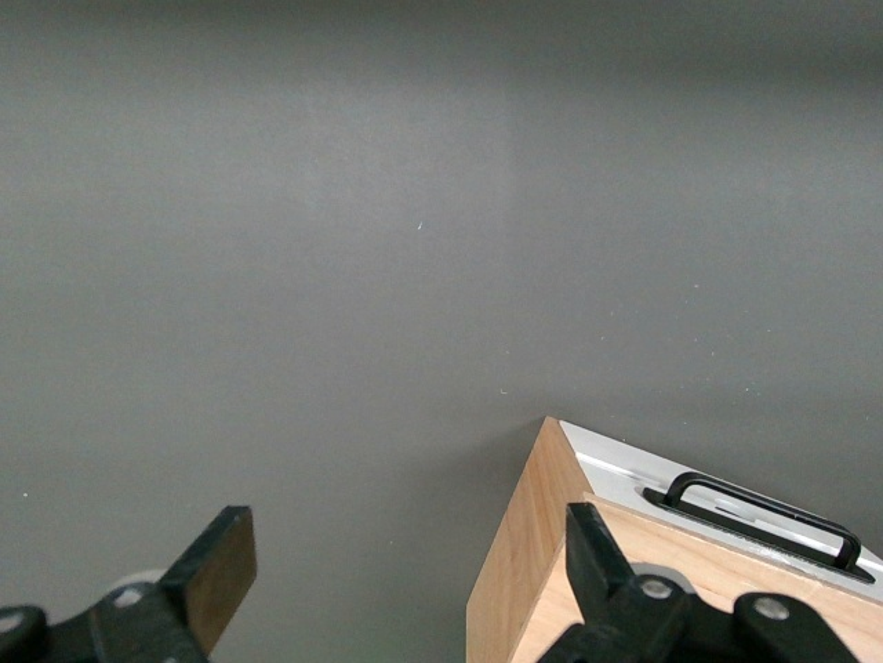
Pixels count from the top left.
The lateral offset of the handle at 784,510 from the gripper fingertips is 0.296 m to the right.
The approach-axis offset between the TCP and the handle at 784,510 is 0.276 m.
